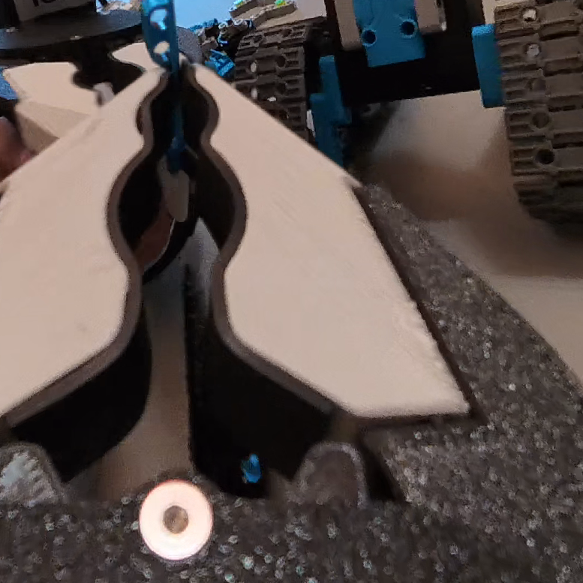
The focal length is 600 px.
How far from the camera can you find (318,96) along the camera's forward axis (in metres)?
0.266

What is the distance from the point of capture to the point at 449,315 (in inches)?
3.23

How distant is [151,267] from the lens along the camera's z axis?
0.963 ft

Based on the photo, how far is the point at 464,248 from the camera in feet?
0.853

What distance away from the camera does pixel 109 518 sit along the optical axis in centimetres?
5.7

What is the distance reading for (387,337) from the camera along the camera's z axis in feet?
0.259

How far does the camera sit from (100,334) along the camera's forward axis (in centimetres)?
7.3

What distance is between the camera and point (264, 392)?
0.242ft

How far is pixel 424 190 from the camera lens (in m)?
0.287
